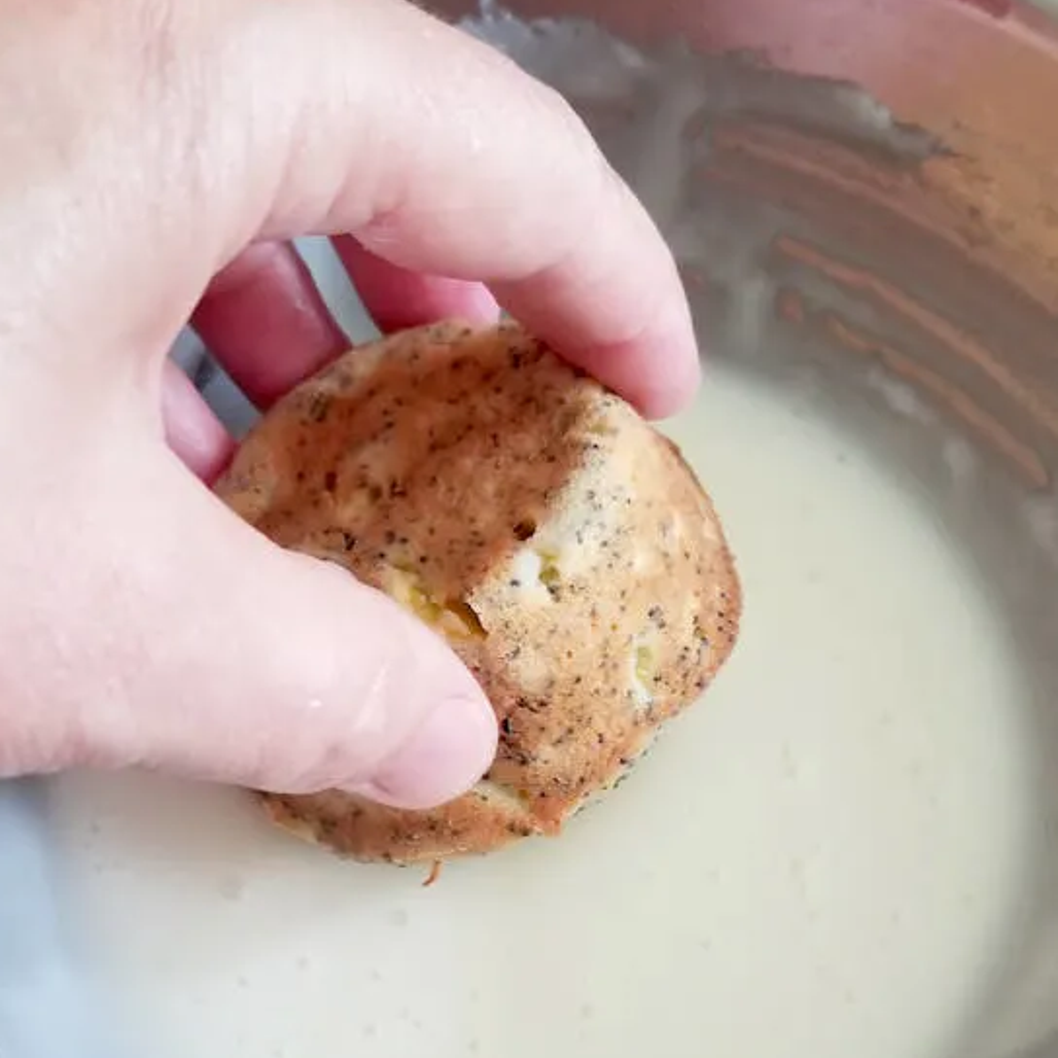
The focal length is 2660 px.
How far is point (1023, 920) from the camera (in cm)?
34.8
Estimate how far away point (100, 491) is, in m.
0.26
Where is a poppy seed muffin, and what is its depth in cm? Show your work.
Location: (500, 564)
Edge pixels: (384, 339), (613, 782)
Size in the image = sqrt((613 - 384)^2 + (782 - 339)^2) = 499 px
Actual size ≈ 6.2 cm
Depth = focal length * actual size / size in the image = 2660 * 6.2 / 499 = 33.1 cm
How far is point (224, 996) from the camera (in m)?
0.34
